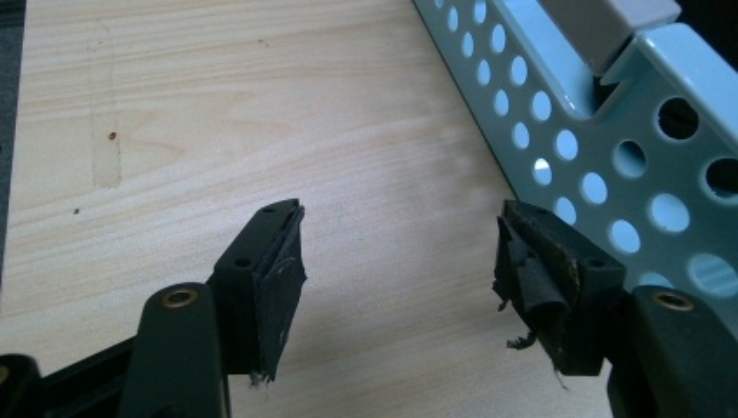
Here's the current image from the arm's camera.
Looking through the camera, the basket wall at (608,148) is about 0.10 m away.
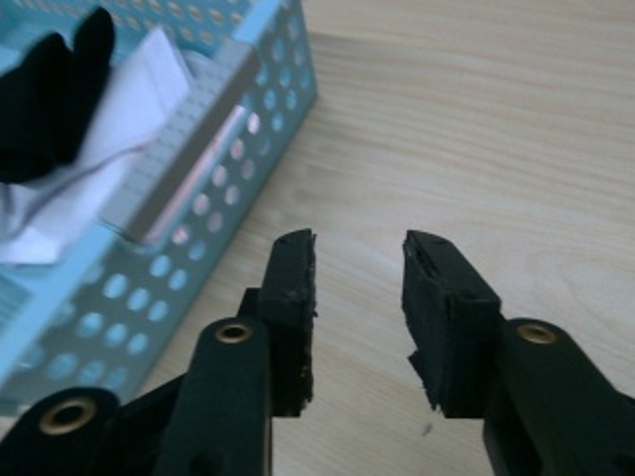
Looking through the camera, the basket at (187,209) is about 0.17 m away.
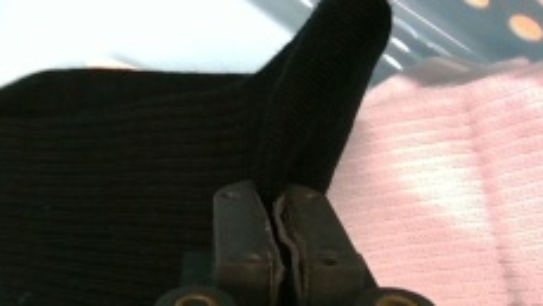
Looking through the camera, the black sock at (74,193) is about 0.14 m away.
